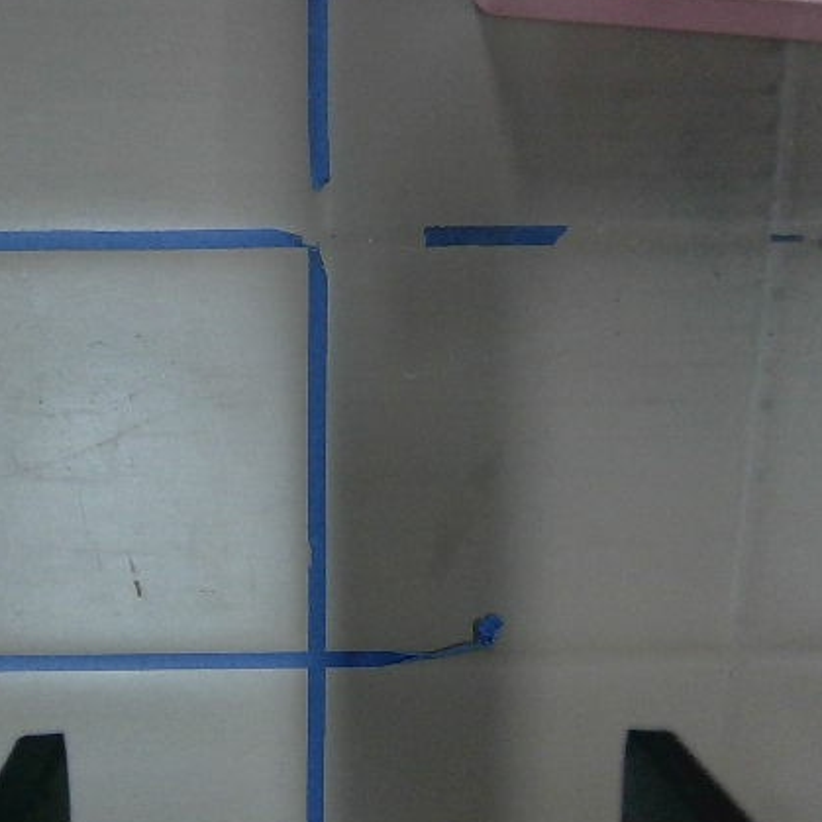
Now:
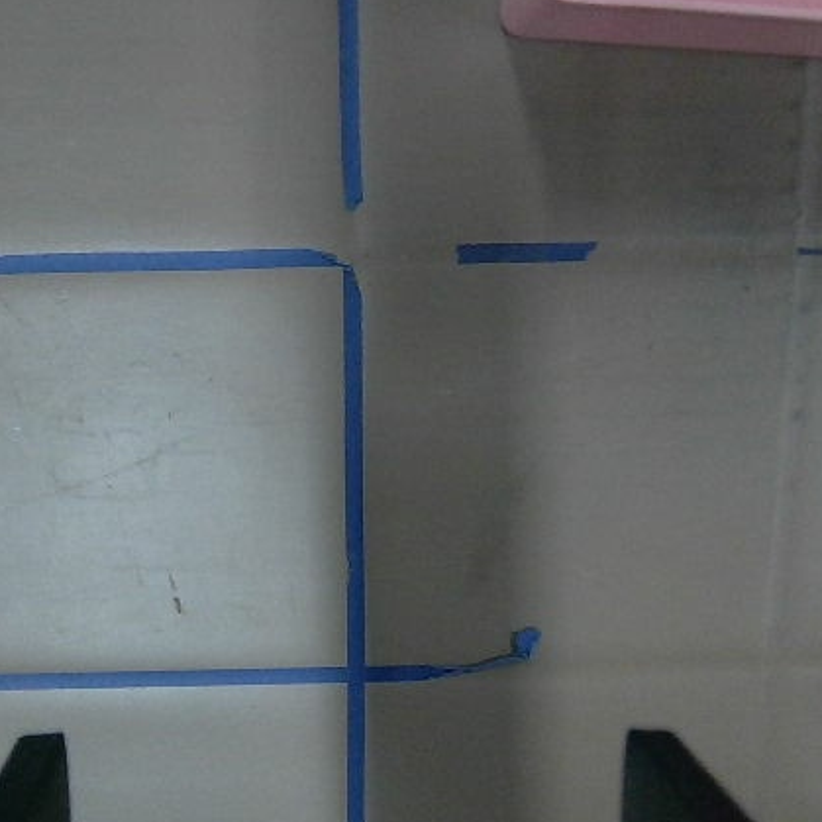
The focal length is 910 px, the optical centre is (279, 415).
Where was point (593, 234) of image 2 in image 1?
[563, 218]
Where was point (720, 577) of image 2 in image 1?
[687, 567]
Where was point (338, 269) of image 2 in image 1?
[304, 250]
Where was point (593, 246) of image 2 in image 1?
[563, 230]
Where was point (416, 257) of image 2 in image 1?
[383, 239]
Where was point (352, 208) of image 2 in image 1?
[318, 189]
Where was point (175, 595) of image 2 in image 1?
[135, 578]
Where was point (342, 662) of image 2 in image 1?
[303, 647]
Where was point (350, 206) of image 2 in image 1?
[316, 187]
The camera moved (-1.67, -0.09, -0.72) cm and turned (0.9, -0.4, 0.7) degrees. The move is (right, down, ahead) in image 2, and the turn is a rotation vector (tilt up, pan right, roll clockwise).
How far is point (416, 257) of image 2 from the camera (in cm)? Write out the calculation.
Same point in image 1: (383, 239)
Lens distortion: small
Without the rotation = (383, 239) rotated by (-0.9, 0.4, -0.7) degrees = (387, 252)
Parallax in x = 387 - 416 = -29 px
Pixels from centre = 387 - 279 = 108 px
Depth = (focal length * move right - pixels from centre * move ahead) / parallax = (910 * (-1.67) - 108 * (-0.72)) / (-29) = (-1519.7 - (-77.76)) / (-29) = -1441.94 / (-29) = 49.7 cm
